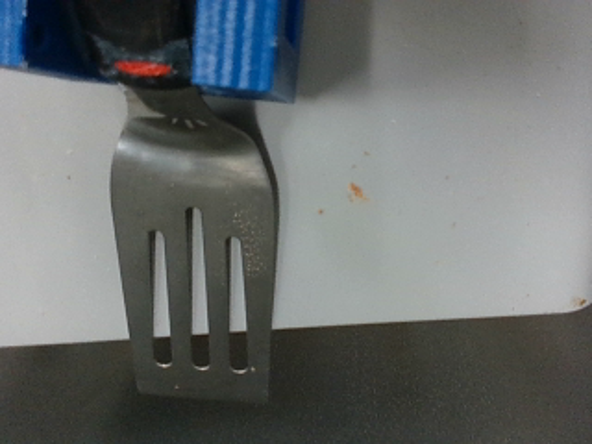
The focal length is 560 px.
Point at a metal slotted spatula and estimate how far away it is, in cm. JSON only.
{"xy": [185, 167], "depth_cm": 13.9}
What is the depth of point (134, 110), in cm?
12.9
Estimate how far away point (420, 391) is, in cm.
34.2
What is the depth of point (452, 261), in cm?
14.9
